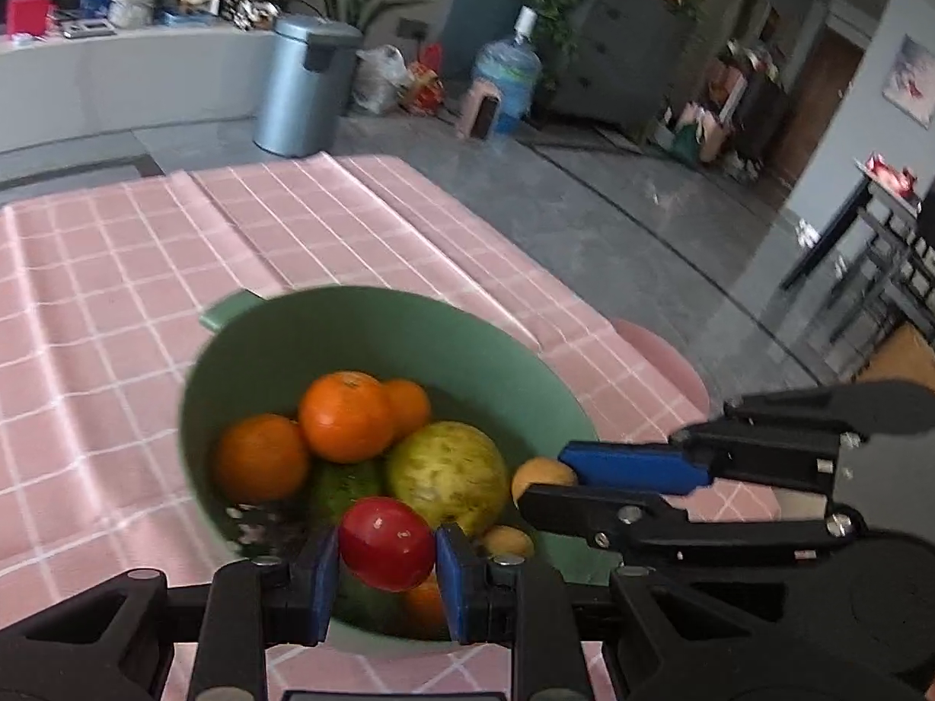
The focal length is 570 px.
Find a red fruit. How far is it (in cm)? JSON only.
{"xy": [384, 540], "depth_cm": 13.9}
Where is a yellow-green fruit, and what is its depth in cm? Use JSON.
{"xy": [448, 471], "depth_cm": 25.5}
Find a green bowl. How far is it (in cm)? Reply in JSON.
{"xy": [270, 348], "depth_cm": 27.5}
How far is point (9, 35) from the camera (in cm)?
108.1
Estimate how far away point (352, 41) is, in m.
1.31
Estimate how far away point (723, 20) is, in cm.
300.9
